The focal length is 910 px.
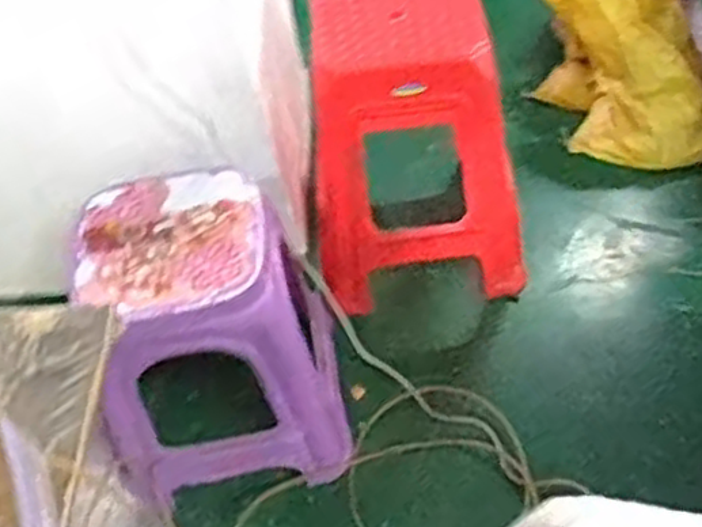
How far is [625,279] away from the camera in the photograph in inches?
73.63

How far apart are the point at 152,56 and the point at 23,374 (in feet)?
2.266

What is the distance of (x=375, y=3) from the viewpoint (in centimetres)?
160.1

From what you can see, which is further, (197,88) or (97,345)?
(197,88)

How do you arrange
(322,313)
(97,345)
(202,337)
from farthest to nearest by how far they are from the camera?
(322,313)
(202,337)
(97,345)

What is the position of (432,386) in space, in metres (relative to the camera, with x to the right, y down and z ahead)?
(0.149, 0.223, 1.655)

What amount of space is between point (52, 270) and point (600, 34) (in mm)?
1270

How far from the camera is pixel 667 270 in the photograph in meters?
1.896

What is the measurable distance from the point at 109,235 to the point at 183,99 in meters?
0.242

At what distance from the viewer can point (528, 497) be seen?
1512 millimetres

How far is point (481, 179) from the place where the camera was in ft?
5.602

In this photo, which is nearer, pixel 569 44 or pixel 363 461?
pixel 363 461

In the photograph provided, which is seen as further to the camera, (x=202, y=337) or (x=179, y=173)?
(x=179, y=173)

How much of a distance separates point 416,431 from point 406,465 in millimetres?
72

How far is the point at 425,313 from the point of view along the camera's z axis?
181.3 centimetres

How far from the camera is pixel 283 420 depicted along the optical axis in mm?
1515

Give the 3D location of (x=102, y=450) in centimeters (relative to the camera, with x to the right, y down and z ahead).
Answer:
(-39.6, 29.8, 150.8)

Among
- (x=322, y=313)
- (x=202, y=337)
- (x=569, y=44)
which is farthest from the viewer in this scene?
(x=569, y=44)

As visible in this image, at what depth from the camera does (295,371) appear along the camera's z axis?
1.477 metres

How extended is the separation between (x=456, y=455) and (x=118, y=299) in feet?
2.107

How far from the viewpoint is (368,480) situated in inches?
61.83

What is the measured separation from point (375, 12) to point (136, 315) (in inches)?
26.65

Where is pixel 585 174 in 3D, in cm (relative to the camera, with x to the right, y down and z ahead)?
(52.5, -19.8, 198.4)
